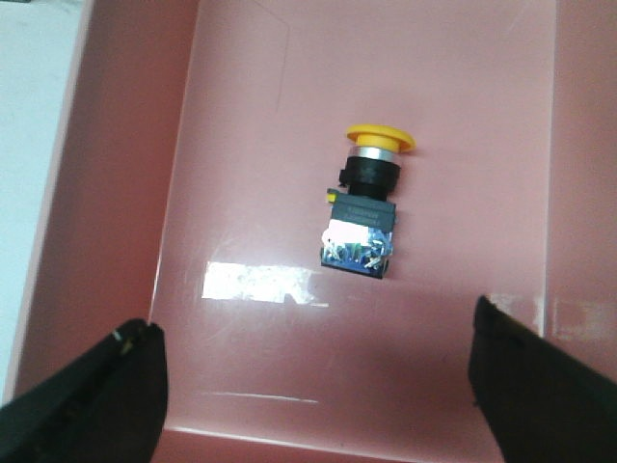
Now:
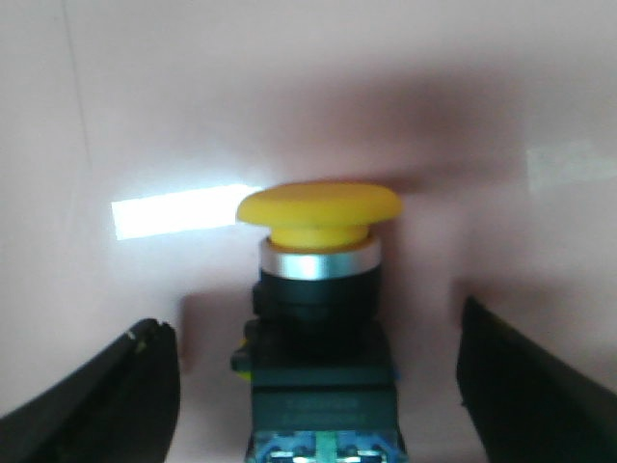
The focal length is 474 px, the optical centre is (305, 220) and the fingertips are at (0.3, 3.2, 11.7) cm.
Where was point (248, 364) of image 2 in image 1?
[334, 191]
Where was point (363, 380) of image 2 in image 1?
[382, 208]
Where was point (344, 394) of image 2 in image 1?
[373, 211]
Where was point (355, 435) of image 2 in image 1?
[373, 231]
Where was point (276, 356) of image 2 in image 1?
[347, 191]
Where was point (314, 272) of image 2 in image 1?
[373, 155]
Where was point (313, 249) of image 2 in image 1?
[375, 146]
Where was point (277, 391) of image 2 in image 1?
[345, 204]
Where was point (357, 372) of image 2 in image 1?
[380, 203]
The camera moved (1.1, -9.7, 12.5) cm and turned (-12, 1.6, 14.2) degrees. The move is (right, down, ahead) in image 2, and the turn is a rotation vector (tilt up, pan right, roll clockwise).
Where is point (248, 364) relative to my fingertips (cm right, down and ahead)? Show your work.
Match in image 1: (334, 191)
Lens distortion: small
With the camera's turn undone = (334, 191) rotated by (12, -1.6, -14.2) degrees = (301, 85)
Shift in y = 85 − 364 = -279 px
Pixels from centre = 85 − 220 = -135 px
Depth = (focal length × move down − pixels from centre × move ahead) / shift = (474 × (-9.7) − (-135) × 12.5) / (-279) = (-4597.8 − (-1687.5)) / (-279) = -2910.3 / (-279) = 10.4 cm
Right of the camera = (x − centre x) × depth / focal length = (248 − 305) × 10.4 / 474 = -1.3 cm
Down from the camera = (y − centre y) × depth / focal length = (364 − 220) × 10.4 / 474 = 3.2 cm
Offset = (right, down, depth) − fingertips = (-1.3, 3.2, 10.4) − (0.3, 3.2, 11.7) = (-1.6, 0.0, -1.3) cm
Would the fingertips close on that exact spot? yes
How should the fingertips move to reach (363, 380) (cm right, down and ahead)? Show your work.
Match in image 1: (382, 208)
Lens distortion: small
With the camera's turn undone = (382, 208) rotated by (12, -1.6, -14.2) degrees = (353, 90)
Shift in y = 90 − 380 = -290 px
Pixels from centre = 90 − 220 = -130 px
Depth = (focal length × move down − pixels from centre × move ahead) / shift = (474 × (-9.7) − (-130) × 12.5) / (-290) = (-4597.8 − (-1625)) / (-290) = -2972.8 / (-290) = 10.3 cm
Right of the camera = (x − centre x) × depth / focal length = (363 − 305) × 10.3 / 474 = 1.3 cm
Down from the camera = (y − centre y) × depth / focal length = (380 − 220) × 10.3 / 474 = 3.5 cm
Offset = (right, down, depth) − fingertips = (1.3, 3.5, 10.3) − (0.3, 3.2, 11.7) = (1.0, 0.3, -1.4) cm
Would the fingertips close on that exact spot? yes
